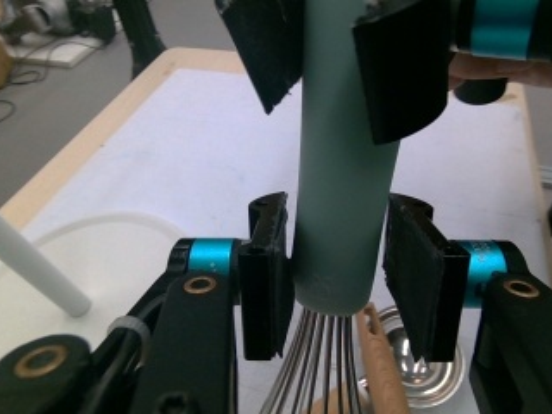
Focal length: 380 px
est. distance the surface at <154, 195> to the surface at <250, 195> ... 10.6 cm
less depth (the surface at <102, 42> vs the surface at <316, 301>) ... the surface at <316, 301>
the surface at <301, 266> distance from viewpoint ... 9.3 cm
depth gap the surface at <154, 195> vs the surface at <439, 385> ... 16.7 cm
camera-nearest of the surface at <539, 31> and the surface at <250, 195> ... the surface at <539, 31>
